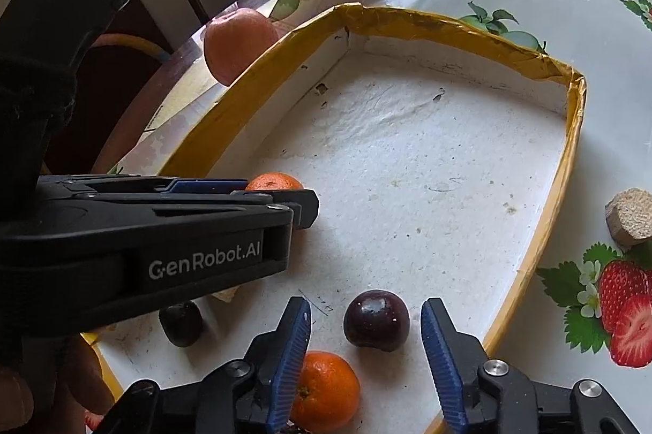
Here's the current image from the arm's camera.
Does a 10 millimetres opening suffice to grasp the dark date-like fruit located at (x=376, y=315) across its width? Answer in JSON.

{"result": false}

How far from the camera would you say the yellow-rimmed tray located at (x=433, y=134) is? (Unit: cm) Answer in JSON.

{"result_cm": 19.2}

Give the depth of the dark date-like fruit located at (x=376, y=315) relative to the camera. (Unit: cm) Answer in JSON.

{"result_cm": 13.1}

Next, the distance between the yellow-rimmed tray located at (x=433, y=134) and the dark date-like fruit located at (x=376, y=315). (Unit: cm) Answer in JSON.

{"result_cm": 11.6}

